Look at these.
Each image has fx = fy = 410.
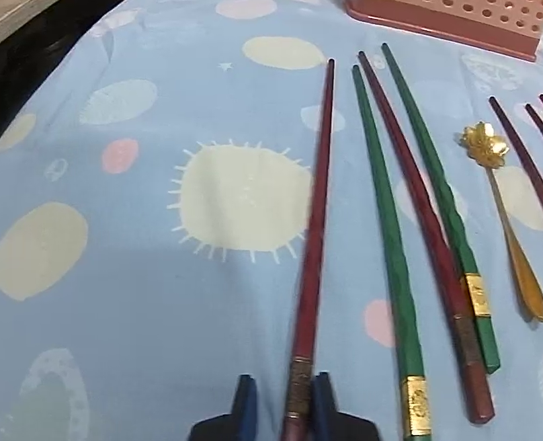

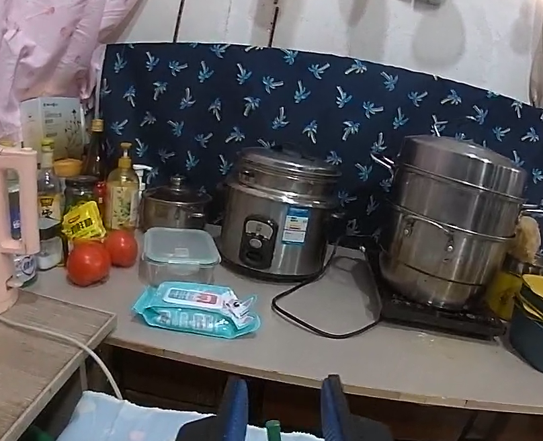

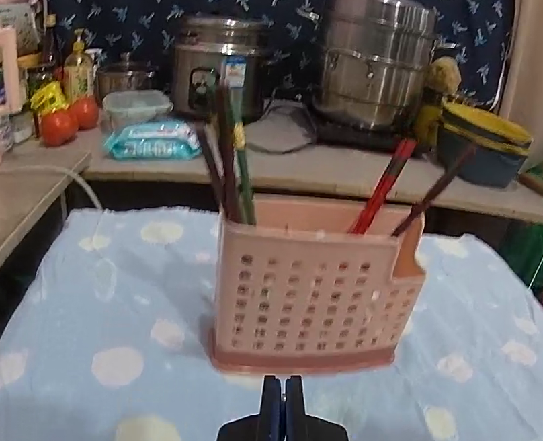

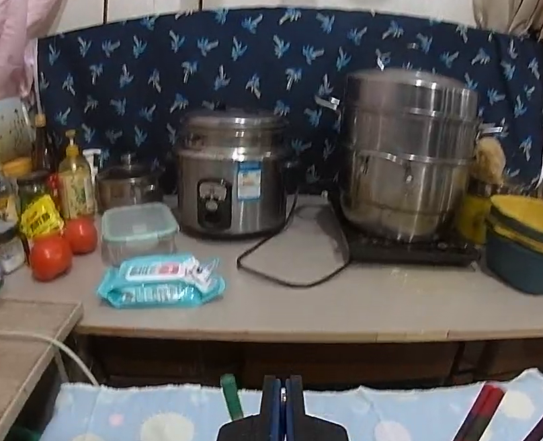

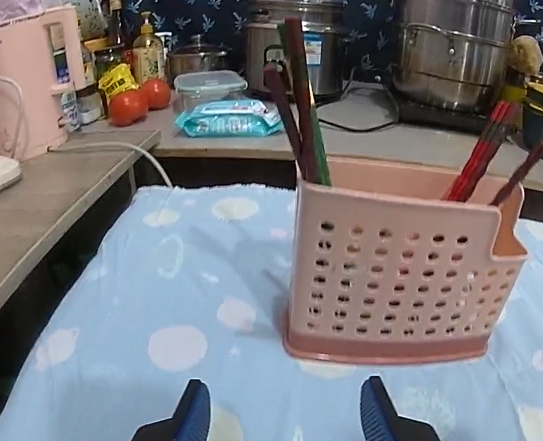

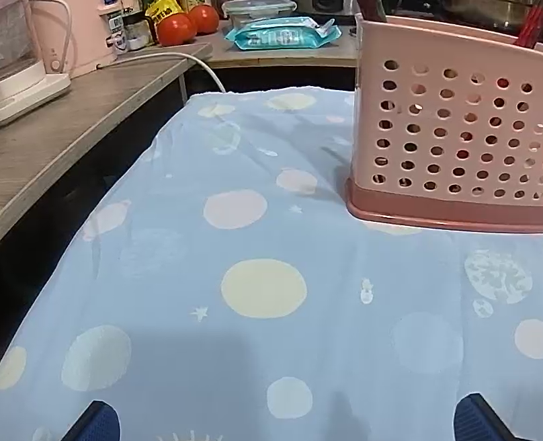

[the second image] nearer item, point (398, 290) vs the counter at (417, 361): counter at (417, 361)
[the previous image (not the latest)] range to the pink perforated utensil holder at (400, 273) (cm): 28.0
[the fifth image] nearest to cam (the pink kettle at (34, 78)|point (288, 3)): pink kettle at (34, 78)
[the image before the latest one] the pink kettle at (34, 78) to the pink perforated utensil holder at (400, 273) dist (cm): 62.7
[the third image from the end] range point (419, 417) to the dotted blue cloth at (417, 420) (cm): 0.7
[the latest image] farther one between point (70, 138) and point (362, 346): point (70, 138)
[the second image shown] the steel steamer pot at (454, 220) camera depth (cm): 72.0
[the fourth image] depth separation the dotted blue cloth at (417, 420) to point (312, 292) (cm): 24.9
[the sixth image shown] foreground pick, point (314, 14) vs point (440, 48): point (440, 48)
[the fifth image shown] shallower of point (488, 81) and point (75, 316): point (75, 316)
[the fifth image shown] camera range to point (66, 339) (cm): 32.2
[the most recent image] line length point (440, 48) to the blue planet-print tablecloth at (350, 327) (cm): 18.1
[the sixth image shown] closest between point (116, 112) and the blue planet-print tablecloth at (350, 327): blue planet-print tablecloth at (350, 327)
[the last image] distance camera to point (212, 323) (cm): 23.9
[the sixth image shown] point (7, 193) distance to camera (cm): 31.1
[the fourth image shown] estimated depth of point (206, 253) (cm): 81.8
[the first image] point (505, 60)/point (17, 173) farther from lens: point (505, 60)
